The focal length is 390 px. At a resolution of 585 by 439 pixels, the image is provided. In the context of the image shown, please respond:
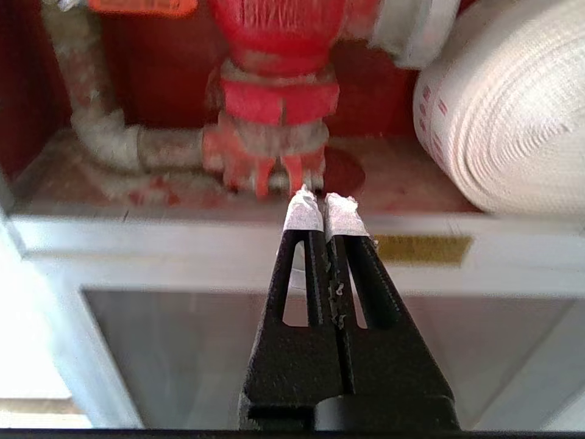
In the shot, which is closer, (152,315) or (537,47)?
(537,47)

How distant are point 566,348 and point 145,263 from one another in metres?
0.44

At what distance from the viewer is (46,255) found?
0.32 metres

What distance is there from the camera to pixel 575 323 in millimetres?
389

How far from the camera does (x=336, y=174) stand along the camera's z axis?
0.37 metres

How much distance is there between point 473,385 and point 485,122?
33.5 cm

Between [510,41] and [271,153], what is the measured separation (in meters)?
0.18

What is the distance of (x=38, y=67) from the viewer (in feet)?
1.17

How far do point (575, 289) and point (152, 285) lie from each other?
0.38 meters

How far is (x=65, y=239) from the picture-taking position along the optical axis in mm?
310

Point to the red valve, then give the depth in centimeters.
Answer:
(277, 91), 28.0 centimeters

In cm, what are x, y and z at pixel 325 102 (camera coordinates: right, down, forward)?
(2.5, -9.0, 29.9)

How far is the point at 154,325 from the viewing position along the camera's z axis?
0.39 metres

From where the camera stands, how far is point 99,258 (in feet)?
1.06

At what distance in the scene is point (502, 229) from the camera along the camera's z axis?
308 millimetres

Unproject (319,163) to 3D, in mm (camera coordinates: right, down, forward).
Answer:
(23, -47, 330)
